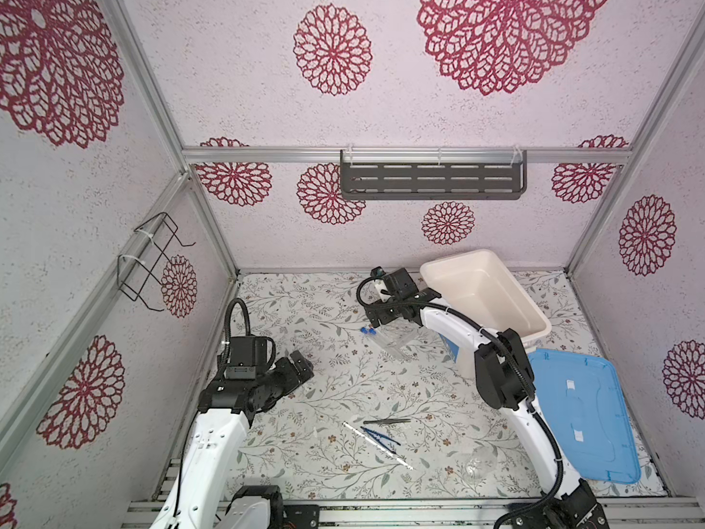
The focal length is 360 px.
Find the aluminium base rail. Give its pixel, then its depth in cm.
(440, 525), 76.8 cm
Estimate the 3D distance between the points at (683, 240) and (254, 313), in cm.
115.7
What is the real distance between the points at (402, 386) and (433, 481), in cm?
24.4
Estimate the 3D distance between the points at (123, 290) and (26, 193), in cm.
21.6
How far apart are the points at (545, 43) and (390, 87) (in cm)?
34.7
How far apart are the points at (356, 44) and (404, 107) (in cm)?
16.8
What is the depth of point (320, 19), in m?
0.74
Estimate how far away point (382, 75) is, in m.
0.82
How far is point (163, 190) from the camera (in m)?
0.90
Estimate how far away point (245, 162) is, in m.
0.98
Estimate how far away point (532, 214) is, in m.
1.13
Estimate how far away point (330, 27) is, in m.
0.75
